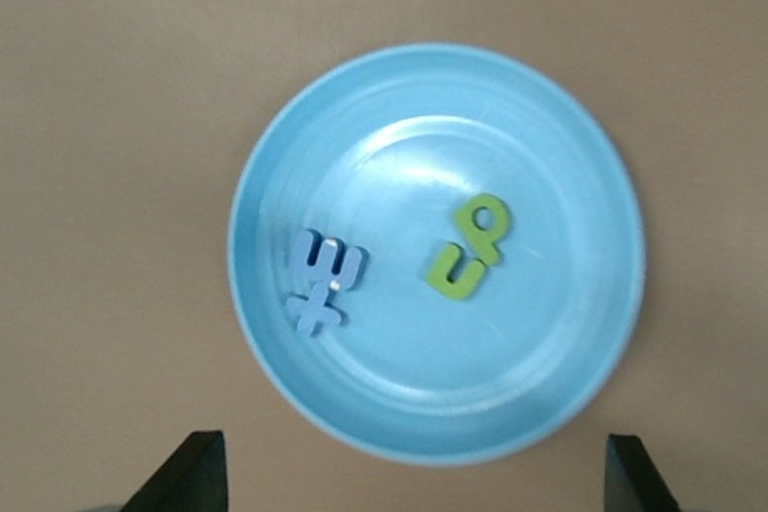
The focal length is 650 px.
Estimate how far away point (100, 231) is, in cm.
35.9
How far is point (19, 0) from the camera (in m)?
0.359
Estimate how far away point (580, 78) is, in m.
0.316
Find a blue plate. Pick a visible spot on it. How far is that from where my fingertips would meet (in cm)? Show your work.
Where the fingertips would meet: pixel (415, 470), depth ~ 16.4 cm
Blue plate: pixel (438, 223), depth ~ 32.6 cm
Forward = object depth - fingertip depth = 32.6 - 16.4 = 16.2 cm
Right of the fingertips ~ 0.1 cm
Down from the fingertips ~ -6.4 cm
Total distance = sqrt(forward**2 + right**2 + down**2) = sqrt(16.2**2 + 0.1**2 + (-6.4)**2) = 17.4 cm
